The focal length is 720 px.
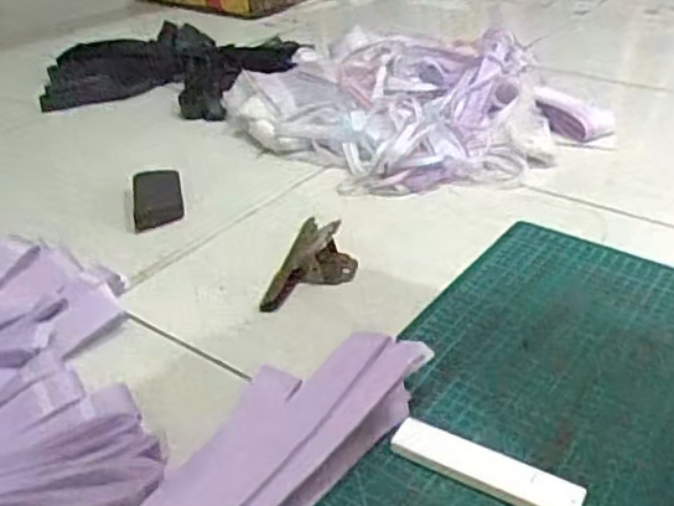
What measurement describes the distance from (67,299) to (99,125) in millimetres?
393

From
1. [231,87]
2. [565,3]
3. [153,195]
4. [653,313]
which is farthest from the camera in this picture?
[565,3]

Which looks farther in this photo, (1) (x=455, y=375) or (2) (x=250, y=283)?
(2) (x=250, y=283)

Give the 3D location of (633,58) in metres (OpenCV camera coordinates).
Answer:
(0.617, -0.403, 1.493)

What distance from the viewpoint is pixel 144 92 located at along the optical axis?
97.8 cm

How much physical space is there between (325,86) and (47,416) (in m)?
0.530

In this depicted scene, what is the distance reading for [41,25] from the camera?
1406mm

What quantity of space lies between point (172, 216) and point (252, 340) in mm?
209

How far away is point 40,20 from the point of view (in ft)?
4.579

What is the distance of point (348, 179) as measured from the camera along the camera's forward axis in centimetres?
76.0

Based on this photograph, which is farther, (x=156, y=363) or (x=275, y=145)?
(x=275, y=145)

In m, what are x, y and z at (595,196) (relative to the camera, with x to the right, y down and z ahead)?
(0.270, -0.059, 0.750)

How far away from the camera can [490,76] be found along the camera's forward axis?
863 mm

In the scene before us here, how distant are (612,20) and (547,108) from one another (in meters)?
0.741

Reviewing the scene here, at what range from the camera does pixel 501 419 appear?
0.487m

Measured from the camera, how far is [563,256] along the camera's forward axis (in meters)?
0.648

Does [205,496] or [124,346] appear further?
[124,346]

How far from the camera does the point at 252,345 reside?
54.9 cm

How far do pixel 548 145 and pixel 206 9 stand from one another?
0.778 metres

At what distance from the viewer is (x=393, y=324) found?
22.52 inches

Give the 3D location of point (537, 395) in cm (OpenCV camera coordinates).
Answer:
(14.2, 10.1, 51.0)

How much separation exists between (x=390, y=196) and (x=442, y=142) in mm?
88

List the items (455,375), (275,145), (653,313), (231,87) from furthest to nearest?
1. (231,87)
2. (275,145)
3. (653,313)
4. (455,375)
